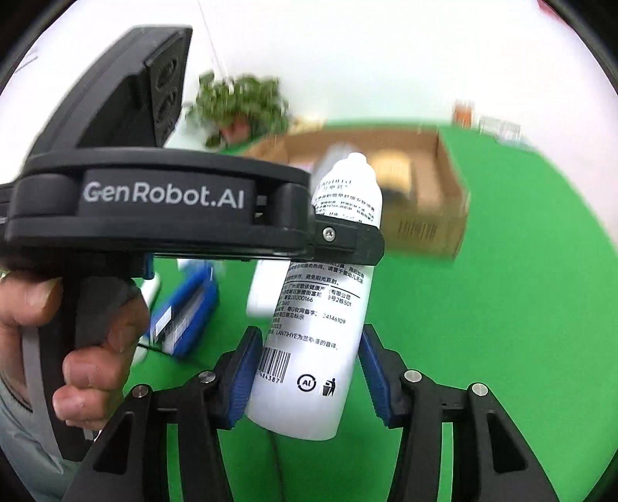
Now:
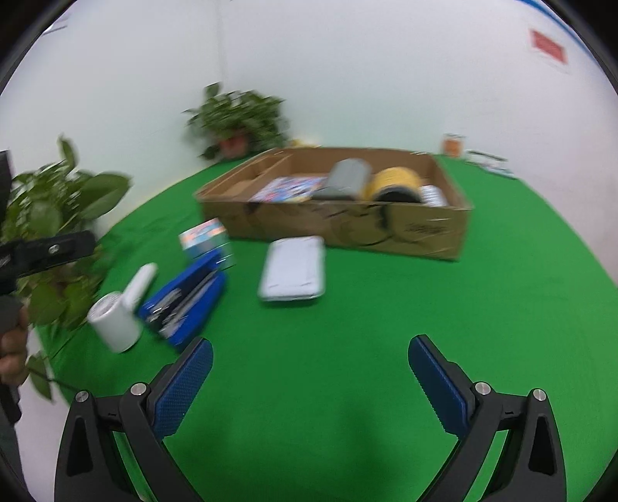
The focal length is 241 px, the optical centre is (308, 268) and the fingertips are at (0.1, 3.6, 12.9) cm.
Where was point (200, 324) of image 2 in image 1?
[196, 339]
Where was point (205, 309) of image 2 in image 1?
[200, 324]
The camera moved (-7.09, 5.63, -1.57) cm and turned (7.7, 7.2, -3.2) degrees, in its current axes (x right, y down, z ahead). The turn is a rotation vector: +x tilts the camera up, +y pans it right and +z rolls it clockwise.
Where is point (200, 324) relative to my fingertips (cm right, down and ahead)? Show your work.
Match in image 1: (196, 339)
Lens distortion: too large to triangulate
Estimated depth ~ 25.8 cm
Right of the camera ~ -12.7 cm
Down from the camera ~ 6.7 cm
From the fingertips = (right, down, depth) - fingertips = (-12.7, 6.7, 25.8) - (0.1, 3.6, 12.9) = (-12.8, 3.1, 12.9) cm
If I closed now, would that point be between the fingertips? no
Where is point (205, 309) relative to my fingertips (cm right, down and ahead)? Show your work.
Match in image 1: (200, 324)
Lens distortion: too large to triangulate
Estimated depth ~ 26.1 cm
Right of the camera ~ -12.1 cm
Down from the camera ~ 4.8 cm
From the fingertips = (right, down, depth) - fingertips = (-12.1, 4.8, 26.1) - (0.1, 3.6, 12.9) = (-12.2, 1.2, 13.2) cm
If I closed now, would that point be between the fingertips? no
